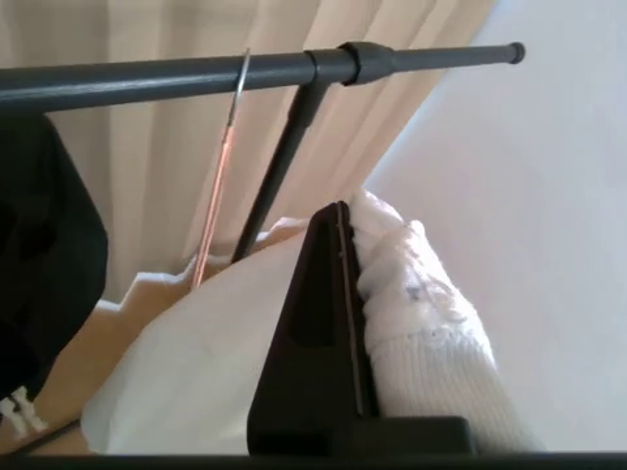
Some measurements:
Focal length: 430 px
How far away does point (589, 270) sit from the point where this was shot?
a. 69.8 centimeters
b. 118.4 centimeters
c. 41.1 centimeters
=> b. 118.4 centimeters
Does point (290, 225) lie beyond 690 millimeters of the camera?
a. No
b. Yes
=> b. Yes
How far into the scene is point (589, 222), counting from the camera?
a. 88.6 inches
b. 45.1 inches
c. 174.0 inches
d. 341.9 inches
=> b. 45.1 inches
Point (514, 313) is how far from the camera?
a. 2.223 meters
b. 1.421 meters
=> b. 1.421 meters
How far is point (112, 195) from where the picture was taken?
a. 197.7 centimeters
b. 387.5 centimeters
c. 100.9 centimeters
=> c. 100.9 centimeters
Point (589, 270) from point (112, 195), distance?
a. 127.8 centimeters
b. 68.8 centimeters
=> a. 127.8 centimeters
